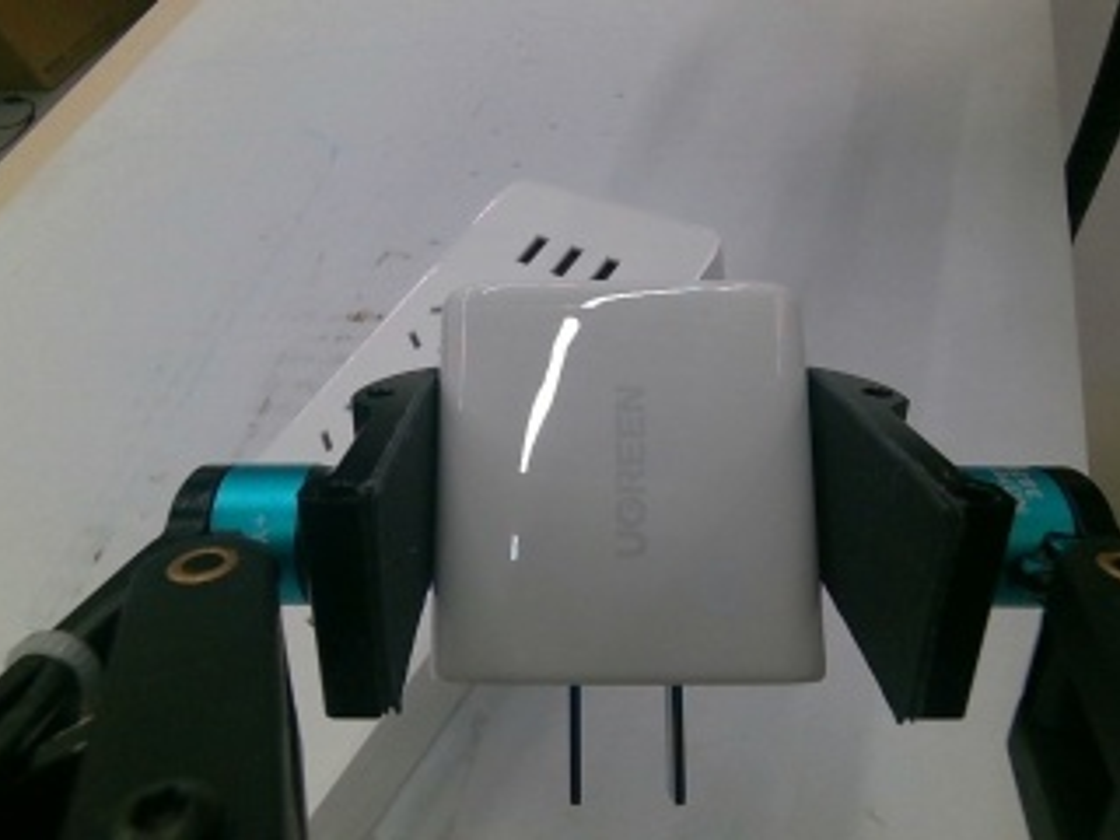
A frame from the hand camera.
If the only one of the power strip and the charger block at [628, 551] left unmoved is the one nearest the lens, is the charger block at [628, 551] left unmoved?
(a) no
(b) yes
b
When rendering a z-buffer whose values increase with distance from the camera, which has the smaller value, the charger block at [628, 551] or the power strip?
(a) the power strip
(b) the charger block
b
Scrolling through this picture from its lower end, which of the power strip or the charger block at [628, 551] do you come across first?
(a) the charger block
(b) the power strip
a
